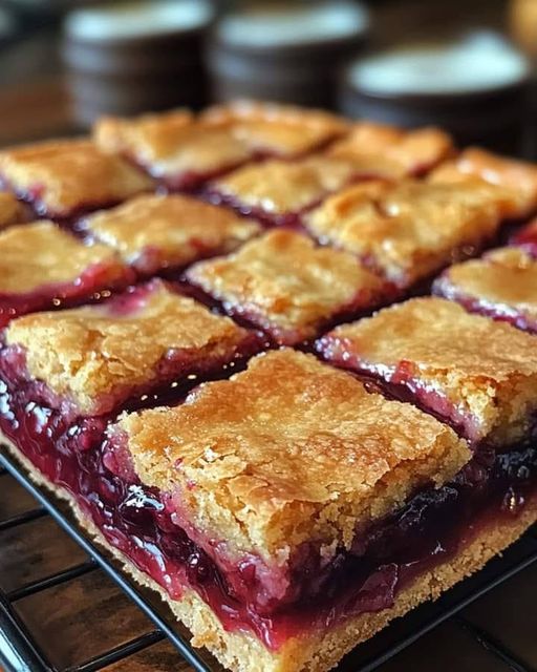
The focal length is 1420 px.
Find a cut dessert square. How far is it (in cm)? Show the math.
Location: (285, 468)
Endpoints: (122, 471), (468, 459)
Apparent size = √((468 − 122)² + (471 − 459)²) = 346 px
Physical size ≈ 7.0 cm
Depth = focal length × physical size ÷ apparent size = 1420 × 7.0 ÷ 346 = 28.7 cm
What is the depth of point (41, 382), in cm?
32.4
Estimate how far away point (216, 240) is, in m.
0.380
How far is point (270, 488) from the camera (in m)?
0.276
